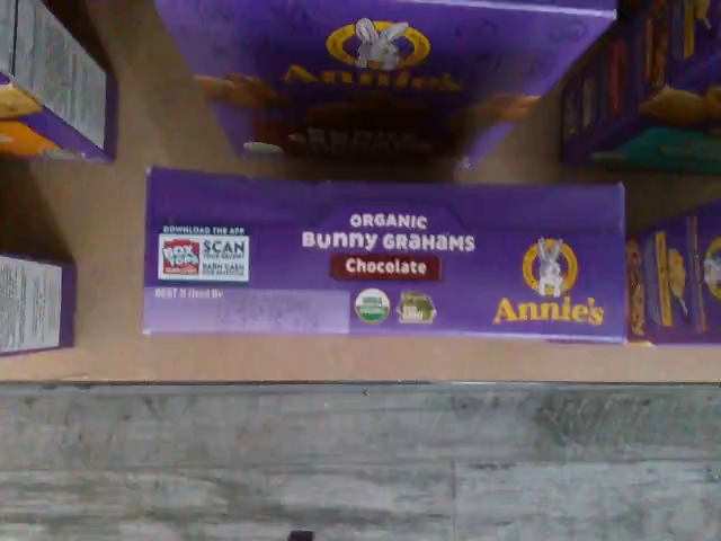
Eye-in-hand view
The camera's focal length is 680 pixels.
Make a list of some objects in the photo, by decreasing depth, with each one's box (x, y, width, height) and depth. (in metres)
1. purple cracker box: [0, 255, 77, 101], 0.332 m
2. purple cracker box: [0, 0, 117, 161], 0.301 m
3. purple cracker box: [562, 0, 159, 174], 0.294 m
4. purple cracker box: [155, 0, 461, 166], 0.254 m
5. purple cracker box: [626, 203, 95, 141], 0.247 m
6. purple cracker box: [144, 168, 482, 175], 0.187 m

